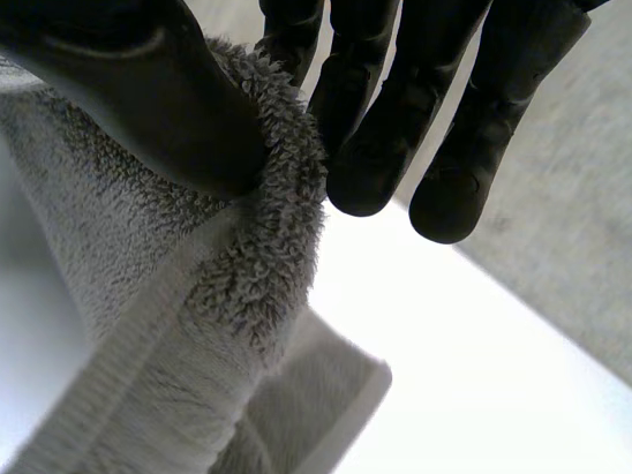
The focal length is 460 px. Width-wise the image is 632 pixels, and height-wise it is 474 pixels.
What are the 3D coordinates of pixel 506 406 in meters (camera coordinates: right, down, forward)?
(0.193, 0.172, 0.463)

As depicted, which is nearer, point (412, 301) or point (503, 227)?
point (412, 301)

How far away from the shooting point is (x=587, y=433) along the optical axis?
18.76 inches

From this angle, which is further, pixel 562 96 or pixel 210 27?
pixel 210 27

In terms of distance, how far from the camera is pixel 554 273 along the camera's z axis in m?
0.662

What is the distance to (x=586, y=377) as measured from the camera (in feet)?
1.907

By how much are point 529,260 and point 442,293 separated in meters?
0.167

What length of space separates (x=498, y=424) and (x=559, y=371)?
0.188 m

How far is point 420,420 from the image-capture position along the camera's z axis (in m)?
0.394

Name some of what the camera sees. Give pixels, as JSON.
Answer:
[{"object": "towel", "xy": [225, 258]}]

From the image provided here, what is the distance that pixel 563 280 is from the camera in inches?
25.87

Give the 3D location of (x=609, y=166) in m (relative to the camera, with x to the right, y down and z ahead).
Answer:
(0.384, -0.092, 0.604)

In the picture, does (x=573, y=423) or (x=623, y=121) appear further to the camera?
(x=623, y=121)

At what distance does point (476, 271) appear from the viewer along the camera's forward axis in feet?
2.278

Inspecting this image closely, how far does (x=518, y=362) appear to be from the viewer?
21.81 inches

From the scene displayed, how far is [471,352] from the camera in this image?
528mm

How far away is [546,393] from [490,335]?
0.308ft

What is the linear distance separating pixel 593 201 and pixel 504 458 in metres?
0.392
